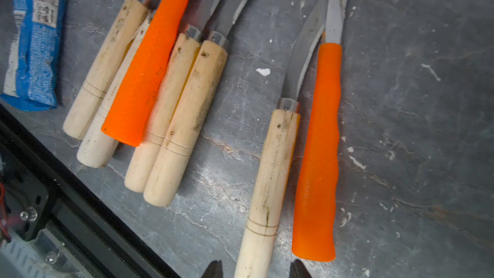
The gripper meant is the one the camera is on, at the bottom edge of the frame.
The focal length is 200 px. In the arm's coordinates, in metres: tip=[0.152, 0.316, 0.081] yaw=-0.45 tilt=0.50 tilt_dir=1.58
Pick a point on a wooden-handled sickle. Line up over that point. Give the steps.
Wooden-handled sickle: pixel (267, 189)
Spot straight below the gripper: (274, 230)
Error right in the image ~ -0.005 m
Error up in the image ~ 0.029 m
Image right, in the arm's axes = (cos(yaw), sin(yaw)) = (cos(-0.45), sin(-0.45)) = (0.900, -0.435)
Image up, in the arm's axes = (-sin(yaw), cos(yaw)) = (0.435, 0.900)
Move = error right * image right + error up * image up = -0.005 * (0.900, -0.435) + 0.029 * (0.435, 0.900) = (0.008, 0.028) m
Target = tip + move = (0.152, 0.316) + (0.008, 0.028) = (0.160, 0.344) m
Length of the move = sqrt(0.008**2 + 0.028**2) = 0.029 m
Lined up already (within 0.02 m)? 0.029 >= 0.02, so no
